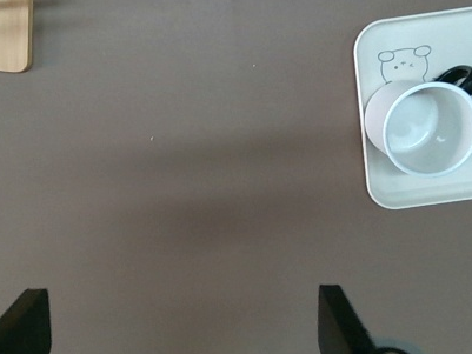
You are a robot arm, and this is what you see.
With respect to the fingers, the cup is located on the right.
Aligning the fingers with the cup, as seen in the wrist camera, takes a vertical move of 30 mm up.
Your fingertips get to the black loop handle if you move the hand 279 mm right, 87 mm up and 341 mm forward.
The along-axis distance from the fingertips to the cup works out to 367 mm.
